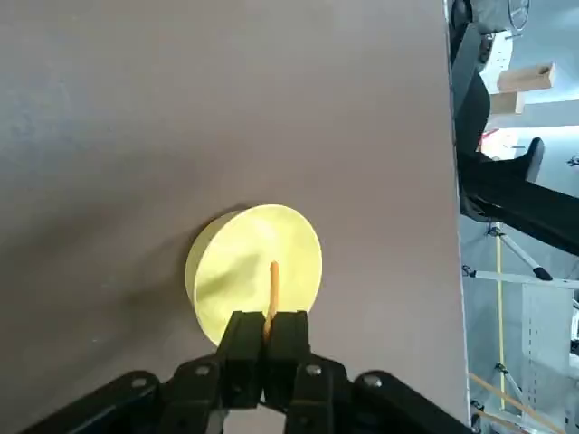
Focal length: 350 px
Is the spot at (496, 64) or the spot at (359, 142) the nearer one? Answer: spot at (359, 142)
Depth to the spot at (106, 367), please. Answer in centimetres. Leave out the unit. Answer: 24.8
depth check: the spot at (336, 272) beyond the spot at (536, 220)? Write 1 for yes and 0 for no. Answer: 0
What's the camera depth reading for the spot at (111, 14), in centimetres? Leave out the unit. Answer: 21.9
